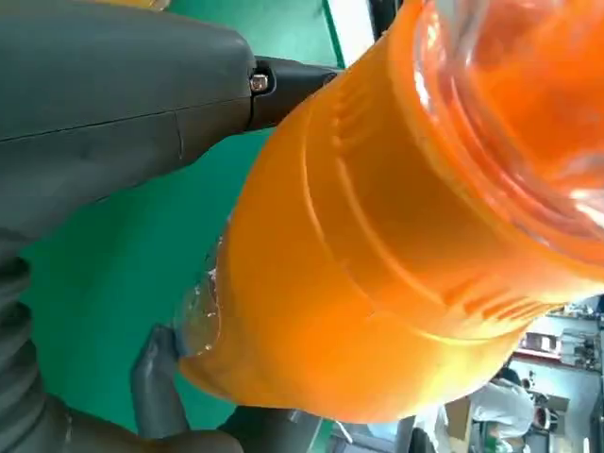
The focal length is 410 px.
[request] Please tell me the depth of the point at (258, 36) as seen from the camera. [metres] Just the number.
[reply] 0.539
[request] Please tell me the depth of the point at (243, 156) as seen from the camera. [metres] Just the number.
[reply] 0.525
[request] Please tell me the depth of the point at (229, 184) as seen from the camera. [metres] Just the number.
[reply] 0.505
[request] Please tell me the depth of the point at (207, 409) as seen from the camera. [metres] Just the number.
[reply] 0.472
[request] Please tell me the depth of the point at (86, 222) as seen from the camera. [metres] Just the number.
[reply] 0.343
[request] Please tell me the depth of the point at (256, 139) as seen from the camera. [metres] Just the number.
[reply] 0.547
